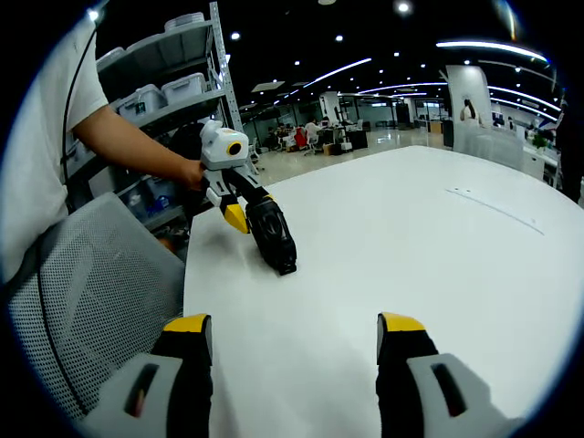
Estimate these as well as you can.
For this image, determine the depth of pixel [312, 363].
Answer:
137 mm
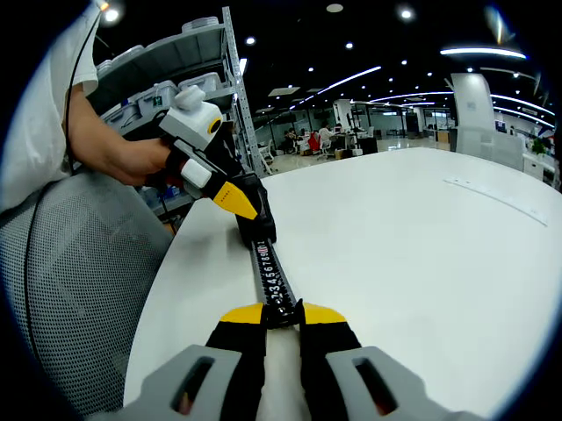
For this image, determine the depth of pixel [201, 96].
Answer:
199 mm
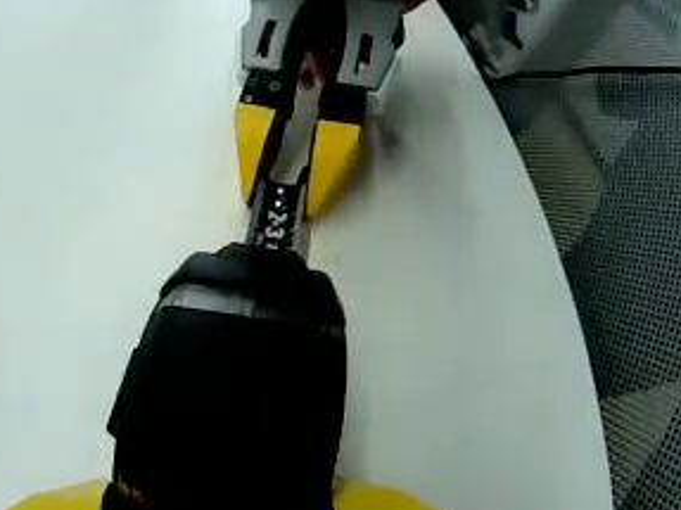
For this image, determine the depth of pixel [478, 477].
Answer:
173 mm
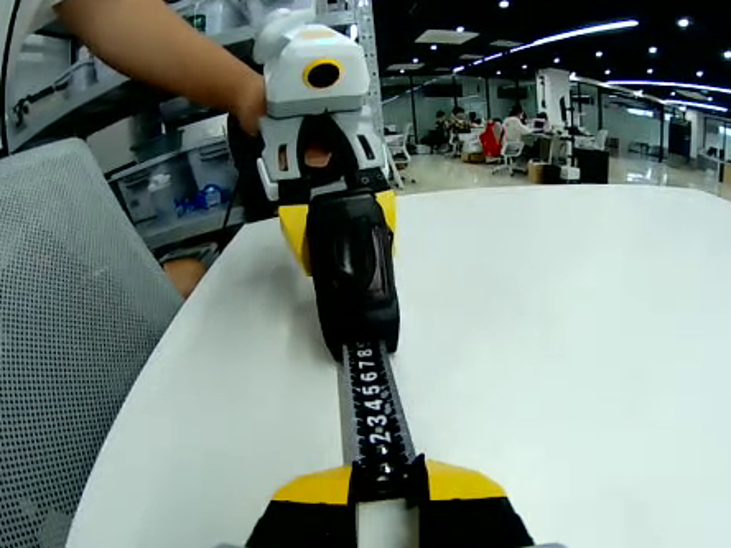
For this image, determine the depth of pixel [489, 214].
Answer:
429 mm
